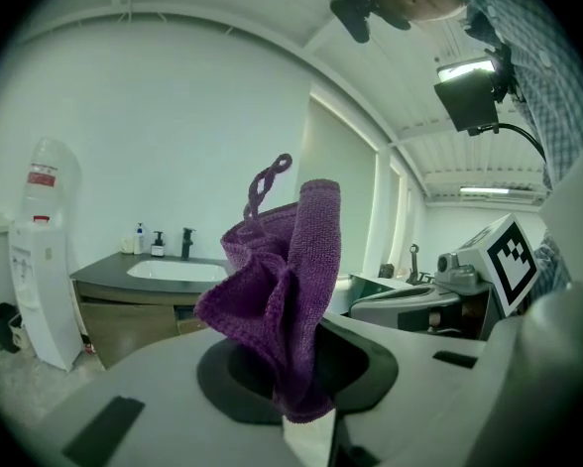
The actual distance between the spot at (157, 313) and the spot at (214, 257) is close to 56 cm.
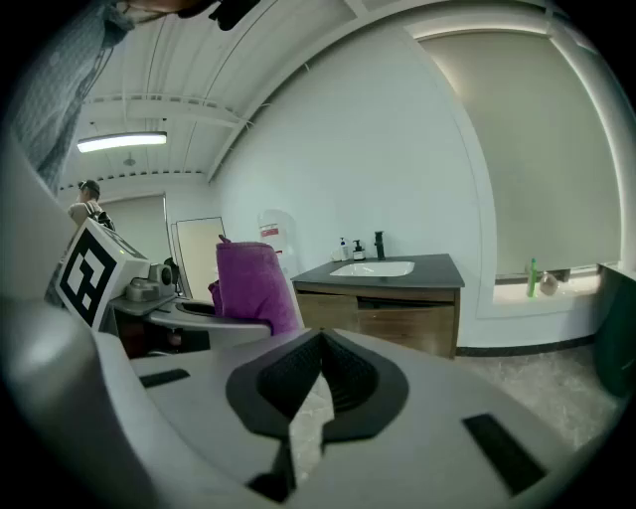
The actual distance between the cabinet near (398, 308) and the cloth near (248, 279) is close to 58 cm.
